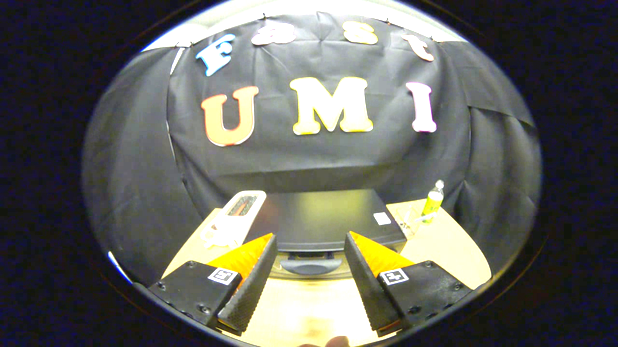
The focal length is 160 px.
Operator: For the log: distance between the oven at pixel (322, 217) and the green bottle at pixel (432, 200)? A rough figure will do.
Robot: 0.40 m
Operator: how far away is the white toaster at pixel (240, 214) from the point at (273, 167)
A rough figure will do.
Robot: 0.37 m
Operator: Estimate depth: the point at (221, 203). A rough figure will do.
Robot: 0.80 m
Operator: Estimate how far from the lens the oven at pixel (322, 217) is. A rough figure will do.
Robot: 0.33 m
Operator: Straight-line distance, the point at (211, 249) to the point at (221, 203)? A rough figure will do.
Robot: 0.44 m
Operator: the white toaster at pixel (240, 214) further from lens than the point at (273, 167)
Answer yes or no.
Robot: no
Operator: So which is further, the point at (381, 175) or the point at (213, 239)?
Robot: the point at (381, 175)
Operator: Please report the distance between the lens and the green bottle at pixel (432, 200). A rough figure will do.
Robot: 0.42 m
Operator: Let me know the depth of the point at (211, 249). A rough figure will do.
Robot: 0.41 m
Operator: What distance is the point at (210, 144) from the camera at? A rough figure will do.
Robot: 0.68 m
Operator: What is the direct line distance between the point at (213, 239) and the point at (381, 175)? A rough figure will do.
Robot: 0.79 m
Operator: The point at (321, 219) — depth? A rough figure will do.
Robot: 0.32 m
